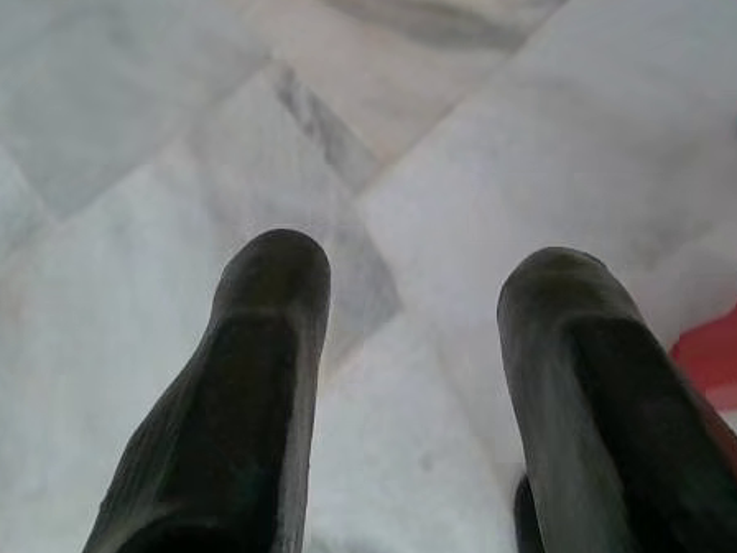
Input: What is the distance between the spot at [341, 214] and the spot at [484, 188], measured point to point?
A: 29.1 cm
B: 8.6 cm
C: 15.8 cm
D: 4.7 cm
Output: C: 15.8 cm
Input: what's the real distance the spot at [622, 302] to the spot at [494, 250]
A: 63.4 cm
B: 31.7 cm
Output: A: 63.4 cm
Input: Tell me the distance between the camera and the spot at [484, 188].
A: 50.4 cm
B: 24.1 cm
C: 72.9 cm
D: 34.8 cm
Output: C: 72.9 cm
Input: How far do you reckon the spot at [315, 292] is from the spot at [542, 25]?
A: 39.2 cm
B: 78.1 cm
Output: B: 78.1 cm
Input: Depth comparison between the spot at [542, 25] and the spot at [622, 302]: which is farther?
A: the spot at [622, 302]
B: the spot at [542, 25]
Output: B: the spot at [542, 25]
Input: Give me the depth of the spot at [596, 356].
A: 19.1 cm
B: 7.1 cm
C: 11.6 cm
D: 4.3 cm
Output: B: 7.1 cm
